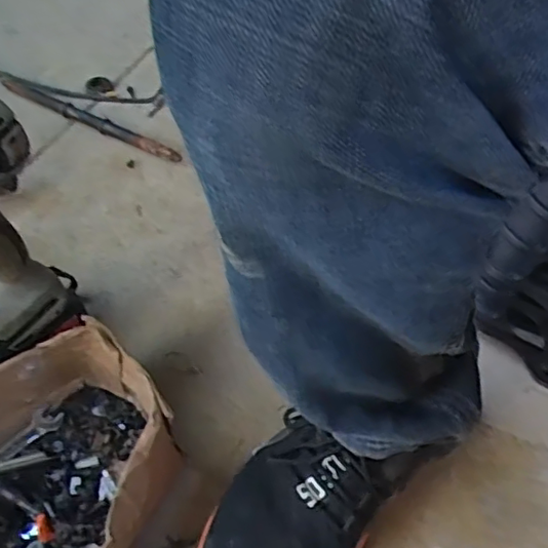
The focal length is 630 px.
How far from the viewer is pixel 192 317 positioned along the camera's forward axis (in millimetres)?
632

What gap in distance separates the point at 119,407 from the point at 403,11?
48.5cm

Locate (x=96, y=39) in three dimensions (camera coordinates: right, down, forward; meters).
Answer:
(-0.270, -0.358, 0.954)

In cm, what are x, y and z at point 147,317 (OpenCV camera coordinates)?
(-12.9, 4.5, 63.8)

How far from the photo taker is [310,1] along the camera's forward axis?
131 mm

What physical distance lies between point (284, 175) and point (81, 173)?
63.9cm

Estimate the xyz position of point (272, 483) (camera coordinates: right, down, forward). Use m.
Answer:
(-0.001, 0.155, 0.462)

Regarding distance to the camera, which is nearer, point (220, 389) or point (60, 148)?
point (220, 389)

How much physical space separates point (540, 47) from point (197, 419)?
47.5 centimetres

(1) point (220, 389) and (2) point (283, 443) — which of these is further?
(1) point (220, 389)

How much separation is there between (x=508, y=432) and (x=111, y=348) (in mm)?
345

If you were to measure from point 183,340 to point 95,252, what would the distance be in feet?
0.51

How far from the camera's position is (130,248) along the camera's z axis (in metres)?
0.69

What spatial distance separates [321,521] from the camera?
43.2cm

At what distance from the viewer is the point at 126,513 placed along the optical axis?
1.412 ft

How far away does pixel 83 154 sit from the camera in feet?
2.54

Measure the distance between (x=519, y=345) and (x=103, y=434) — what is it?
376 mm

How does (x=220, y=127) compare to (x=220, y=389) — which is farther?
(x=220, y=389)

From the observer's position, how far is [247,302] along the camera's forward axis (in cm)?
26.0

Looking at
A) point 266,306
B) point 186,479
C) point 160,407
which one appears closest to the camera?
point 266,306

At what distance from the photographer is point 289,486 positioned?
0.45 metres

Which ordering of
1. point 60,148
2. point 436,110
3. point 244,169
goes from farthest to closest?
point 60,148
point 244,169
point 436,110

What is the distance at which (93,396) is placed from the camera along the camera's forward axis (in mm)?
558
